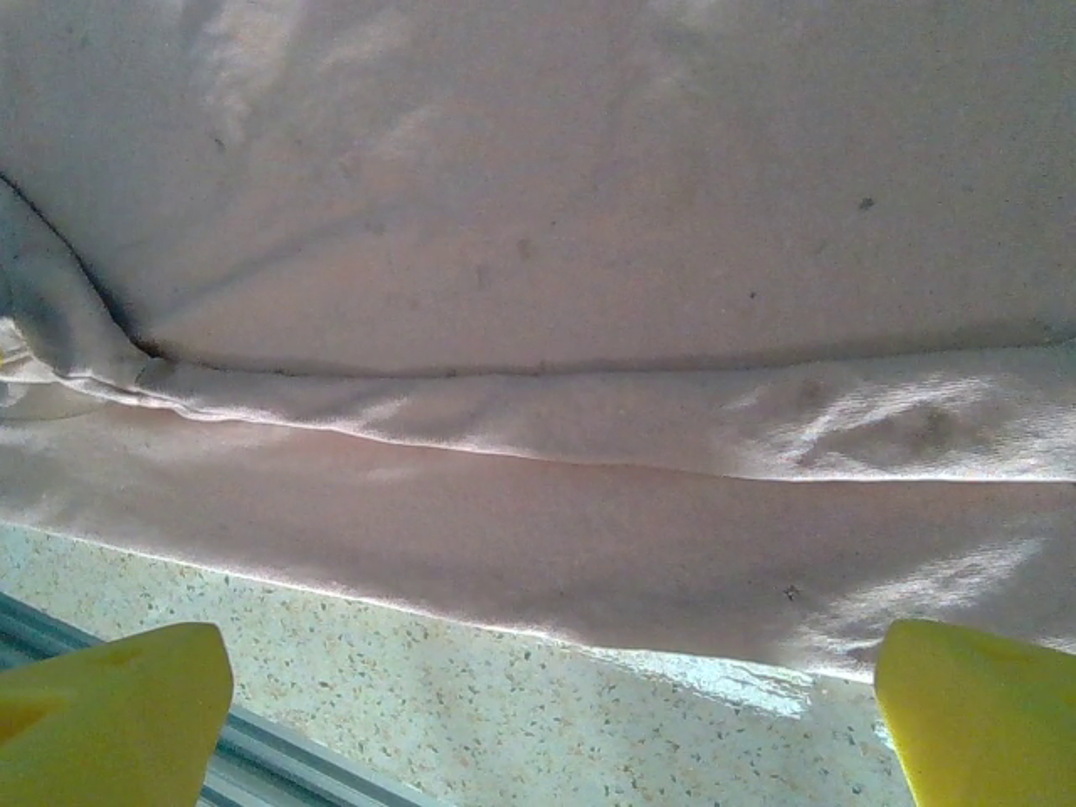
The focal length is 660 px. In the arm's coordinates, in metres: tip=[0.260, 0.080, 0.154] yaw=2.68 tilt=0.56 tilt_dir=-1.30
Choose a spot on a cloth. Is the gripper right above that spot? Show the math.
Cloth: at (483, 311)
Going straight down, the gripper lands at: (712, 490)
Error right in the image: about -0.087 m
Error up in the image: about 0.065 m
Image right, in the arm's axes = (cos(yaw), sin(yaw)) = (cos(2.68), sin(2.68)) = (-0.895, 0.445)
Image up, in the arm's axes = (-sin(yaw), cos(yaw)) = (-0.445, -0.895)
Move = error right * image right + error up * image up = -0.087 * (-0.895, 0.445) + 0.065 * (-0.445, -0.895) = (0.049, -0.097) m
Goal = tip + move = (0.260, 0.080) + (0.049, -0.097) = (0.309, -0.017) m
Length of the move = sqrt(0.049^2 + (-0.097)^2) = 0.109 m
Lined up (within 0.02 m)? 0.109 >= 0.02, so no
